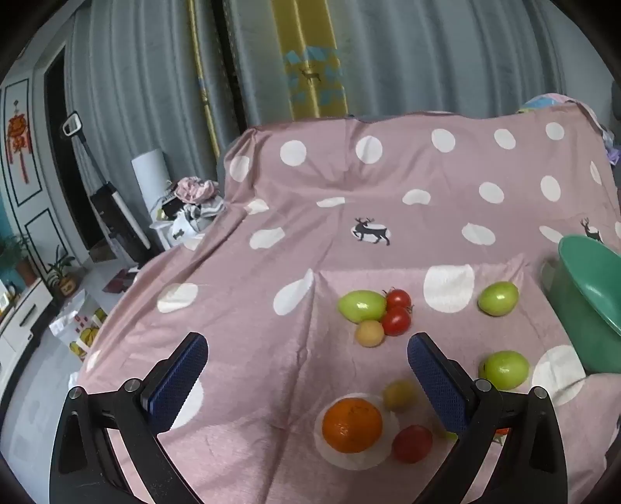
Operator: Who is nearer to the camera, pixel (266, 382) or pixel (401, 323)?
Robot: Going with pixel (266, 382).
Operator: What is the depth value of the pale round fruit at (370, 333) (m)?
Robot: 0.211 m or so.
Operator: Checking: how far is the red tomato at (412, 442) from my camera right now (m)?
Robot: I'd say 0.117 m.
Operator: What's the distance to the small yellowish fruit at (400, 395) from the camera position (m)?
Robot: About 0.153 m from the camera.
